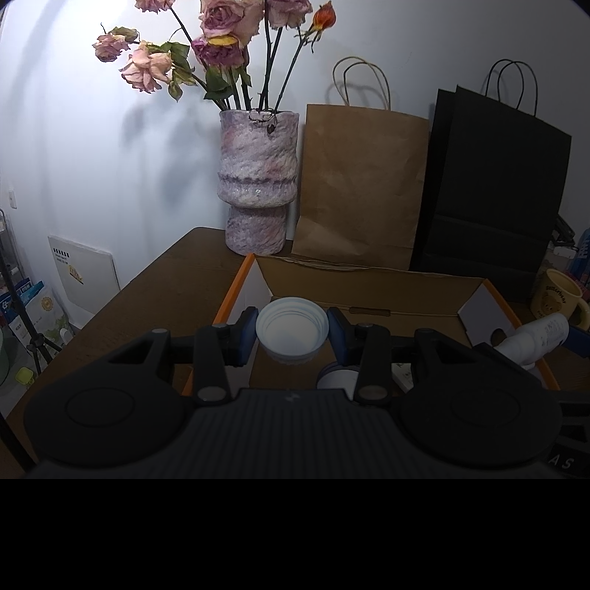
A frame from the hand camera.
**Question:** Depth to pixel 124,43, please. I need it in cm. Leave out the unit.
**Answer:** 29.5

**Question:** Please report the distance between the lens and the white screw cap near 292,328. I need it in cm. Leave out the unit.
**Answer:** 13.6

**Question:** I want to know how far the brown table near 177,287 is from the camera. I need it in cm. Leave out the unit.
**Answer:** 36.4

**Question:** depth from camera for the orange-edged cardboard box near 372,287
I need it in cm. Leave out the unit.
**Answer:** 33.6

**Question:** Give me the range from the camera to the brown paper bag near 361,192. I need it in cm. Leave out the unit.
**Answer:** 41.5

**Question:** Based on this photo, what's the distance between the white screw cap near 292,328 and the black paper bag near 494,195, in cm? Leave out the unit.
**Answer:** 37.9

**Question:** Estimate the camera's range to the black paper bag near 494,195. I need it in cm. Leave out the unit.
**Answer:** 33.0

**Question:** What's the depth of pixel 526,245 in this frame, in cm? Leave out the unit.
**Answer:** 34.0

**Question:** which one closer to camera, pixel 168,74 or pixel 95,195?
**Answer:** pixel 168,74

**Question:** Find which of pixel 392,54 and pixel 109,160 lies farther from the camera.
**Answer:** pixel 109,160

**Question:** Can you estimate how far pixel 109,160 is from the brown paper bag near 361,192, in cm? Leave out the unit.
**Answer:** 60.7

